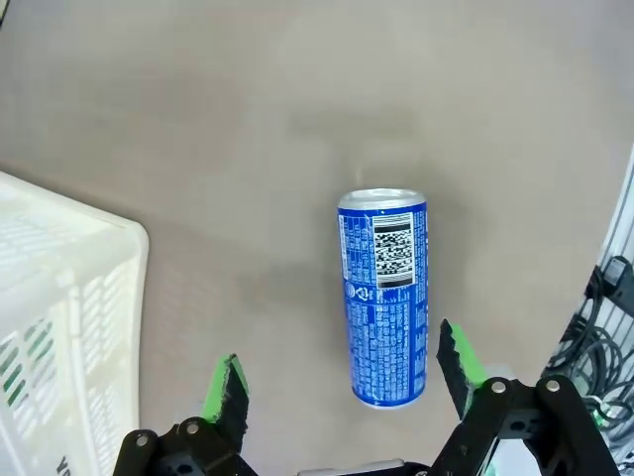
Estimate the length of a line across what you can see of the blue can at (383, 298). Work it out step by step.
Physical span ≈ 4.8 cm
Opposite edges: (344, 301), (427, 295)
Apparent span = √((427 − 344)² + (301 − 295)²) = 83 px
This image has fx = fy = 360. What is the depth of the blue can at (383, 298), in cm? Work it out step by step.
Distance from the camera = focal length × physical span ÷ apparent span = 360 × 4.8 ÷ 83 = 20.8 cm
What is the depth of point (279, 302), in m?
0.25
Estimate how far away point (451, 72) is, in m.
0.20
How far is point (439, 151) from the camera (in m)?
0.22
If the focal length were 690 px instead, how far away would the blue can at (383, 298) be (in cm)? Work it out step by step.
Distance from the camera = focal length × physical span ÷ apparent span = 690 × 4.8 ÷ 83 = 39.9 cm
